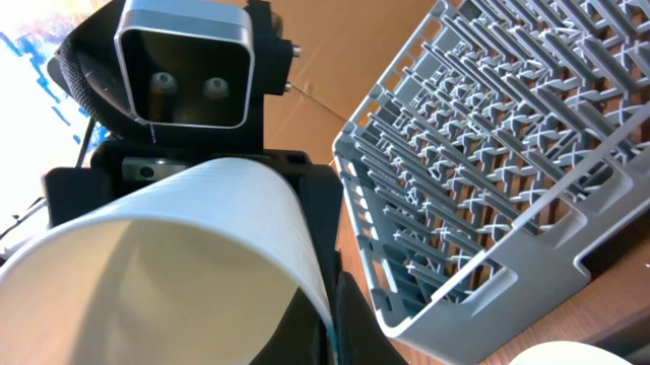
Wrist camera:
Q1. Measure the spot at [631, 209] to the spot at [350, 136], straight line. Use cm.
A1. 49.8

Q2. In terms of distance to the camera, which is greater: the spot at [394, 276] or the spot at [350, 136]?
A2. spot at [350, 136]

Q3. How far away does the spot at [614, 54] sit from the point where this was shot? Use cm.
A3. 35.0

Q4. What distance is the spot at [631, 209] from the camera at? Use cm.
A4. 25.1

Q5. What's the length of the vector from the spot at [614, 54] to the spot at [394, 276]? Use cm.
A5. 34.6

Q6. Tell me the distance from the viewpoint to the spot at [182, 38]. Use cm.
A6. 10.5

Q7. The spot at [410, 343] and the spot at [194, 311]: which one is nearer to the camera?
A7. spot at [194, 311]

